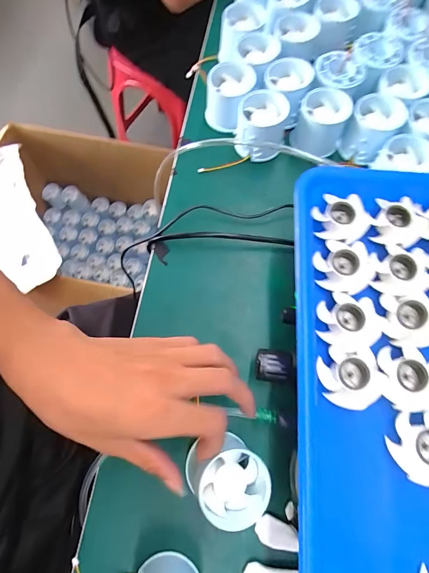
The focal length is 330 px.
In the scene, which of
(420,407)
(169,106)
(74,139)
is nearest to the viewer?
(420,407)

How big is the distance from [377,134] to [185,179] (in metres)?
0.213

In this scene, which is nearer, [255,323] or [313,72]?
[255,323]

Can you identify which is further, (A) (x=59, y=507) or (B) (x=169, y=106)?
(B) (x=169, y=106)

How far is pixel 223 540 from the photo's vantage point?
273 mm

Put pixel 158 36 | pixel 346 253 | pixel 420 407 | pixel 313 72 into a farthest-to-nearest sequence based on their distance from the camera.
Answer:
pixel 158 36
pixel 313 72
pixel 346 253
pixel 420 407

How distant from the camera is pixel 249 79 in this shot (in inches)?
15.03

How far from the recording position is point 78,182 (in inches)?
36.65

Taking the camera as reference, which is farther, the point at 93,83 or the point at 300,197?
the point at 93,83

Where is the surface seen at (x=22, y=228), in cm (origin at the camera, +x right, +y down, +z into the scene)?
(-38.7, -11.7, 66.5)

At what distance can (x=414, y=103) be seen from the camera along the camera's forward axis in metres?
0.362

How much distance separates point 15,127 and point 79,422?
2.718ft

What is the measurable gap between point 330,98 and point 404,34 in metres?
0.135

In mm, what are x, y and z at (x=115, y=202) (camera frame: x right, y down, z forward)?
(-304, -255, 1011)

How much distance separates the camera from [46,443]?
35.9 centimetres

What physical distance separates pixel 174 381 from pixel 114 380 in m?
0.038

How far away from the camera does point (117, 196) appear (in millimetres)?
957

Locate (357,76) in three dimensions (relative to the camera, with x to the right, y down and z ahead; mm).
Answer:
(158, -231, 371)

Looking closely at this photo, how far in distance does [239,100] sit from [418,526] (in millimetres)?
400

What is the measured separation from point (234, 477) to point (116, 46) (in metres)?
0.915

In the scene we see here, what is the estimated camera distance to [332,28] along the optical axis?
409 mm

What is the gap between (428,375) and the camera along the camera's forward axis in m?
0.234

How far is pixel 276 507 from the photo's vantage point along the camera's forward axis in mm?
276
